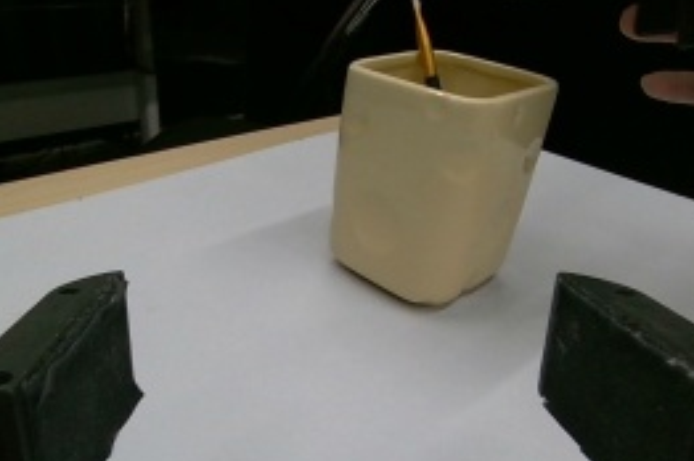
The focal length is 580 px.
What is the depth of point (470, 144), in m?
0.244
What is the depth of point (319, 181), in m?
0.439
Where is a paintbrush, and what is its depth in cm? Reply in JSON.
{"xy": [425, 54], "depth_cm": 30.6}
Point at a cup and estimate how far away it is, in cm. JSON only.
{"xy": [438, 147], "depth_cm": 24.9}
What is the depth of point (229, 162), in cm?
45.6
